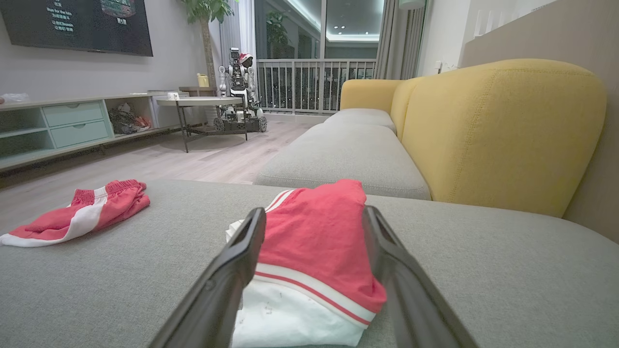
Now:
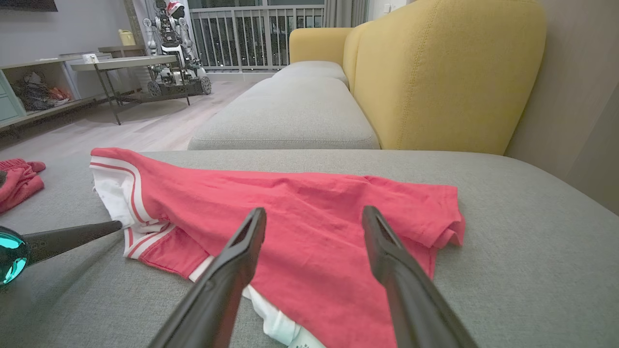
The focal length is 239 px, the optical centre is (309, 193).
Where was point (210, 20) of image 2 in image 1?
[272, 69]
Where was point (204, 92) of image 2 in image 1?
[260, 129]
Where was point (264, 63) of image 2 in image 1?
[315, 107]
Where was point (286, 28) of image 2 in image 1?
[338, 78]
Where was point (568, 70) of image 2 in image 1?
out of view
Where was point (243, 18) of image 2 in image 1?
[302, 68]
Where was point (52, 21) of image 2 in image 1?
[147, 64]
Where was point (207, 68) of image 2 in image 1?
[264, 109]
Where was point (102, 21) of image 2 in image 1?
[185, 66]
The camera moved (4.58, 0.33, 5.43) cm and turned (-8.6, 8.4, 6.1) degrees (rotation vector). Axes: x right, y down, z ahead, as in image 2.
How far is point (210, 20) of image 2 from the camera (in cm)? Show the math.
Same point in image 1: (272, 69)
Lens distortion: small
With the camera's turn undone = (272, 69) rotated by (8.6, -8.4, -6.1) degrees = (212, 20)
Parallax in x = 212 - 210 = 2 px, too small to triangulate
Depth by eye ≈ 357.5 cm
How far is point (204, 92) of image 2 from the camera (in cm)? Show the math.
Same point in image 1: (260, 129)
Lens distortion: small
With the camera's turn undone = (260, 129) rotated by (8.6, -8.4, -6.1) degrees = (209, 93)
Parallax in x = 209 - 204 = 5 px, too small to triangulate
Depth by eye ≈ 288.3 cm
